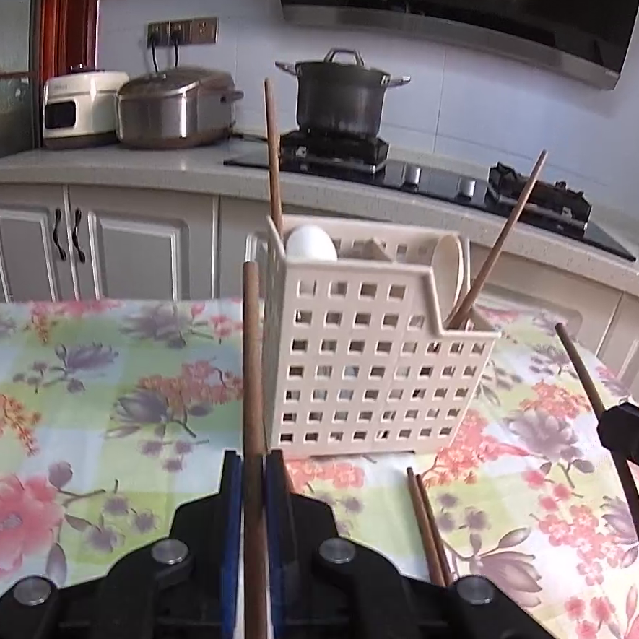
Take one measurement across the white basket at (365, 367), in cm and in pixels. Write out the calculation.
Real size ≈ 16.0 cm
Edges: (376, 452), (386, 224)
Size in the image = √((386 − 376)² + (452 − 224)²) = 228 px
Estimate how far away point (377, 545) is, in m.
0.245
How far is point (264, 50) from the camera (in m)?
1.080
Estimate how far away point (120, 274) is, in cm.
95.4
